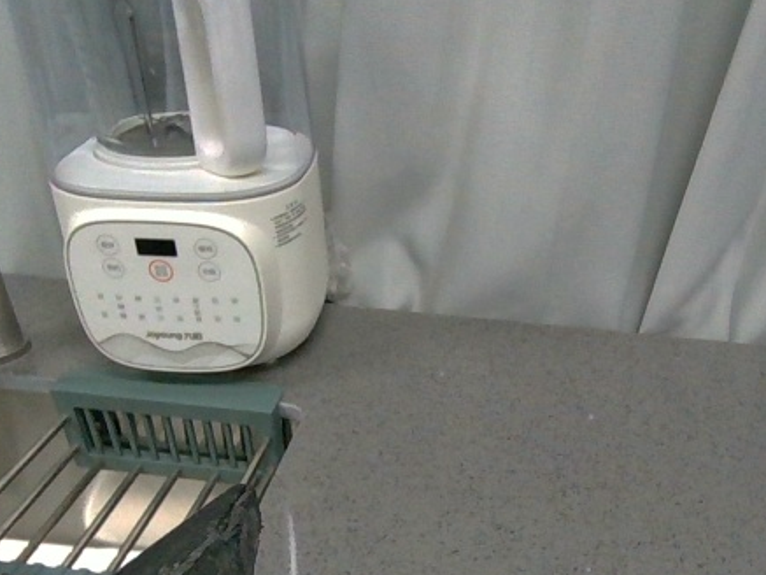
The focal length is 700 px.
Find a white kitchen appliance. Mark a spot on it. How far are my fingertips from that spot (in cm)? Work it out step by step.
Where the fingertips would meet: at (549, 508), depth ~ 10.2 cm
White kitchen appliance: at (188, 209), depth ~ 51.4 cm
Ahead = object depth - fingertip depth = 51.4 - 10.2 = 41.2 cm
Right of the fingertips ~ -22.4 cm
Down from the fingertips ~ -14.6 cm
Straight-line distance = sqrt(ahead**2 + right**2 + down**2) = sqrt(41.2**2 + (-22.4)**2 + (-14.6)**2) = 49.1 cm
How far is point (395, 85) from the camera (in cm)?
63.7
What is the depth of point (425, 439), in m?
0.56
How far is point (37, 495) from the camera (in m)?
0.56
